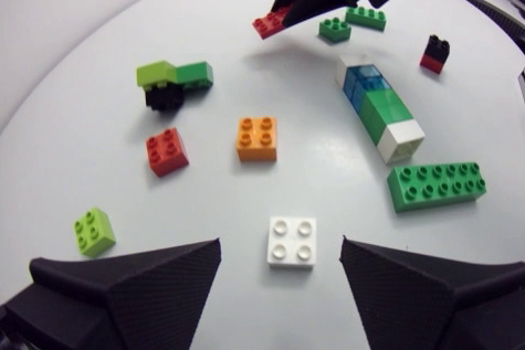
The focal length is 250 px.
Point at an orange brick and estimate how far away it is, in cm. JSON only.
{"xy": [254, 136], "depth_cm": 19.9}
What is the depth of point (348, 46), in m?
0.29
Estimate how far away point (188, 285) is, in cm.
7.9
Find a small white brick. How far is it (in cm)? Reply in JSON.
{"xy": [292, 231], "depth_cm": 16.2}
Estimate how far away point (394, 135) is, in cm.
18.1
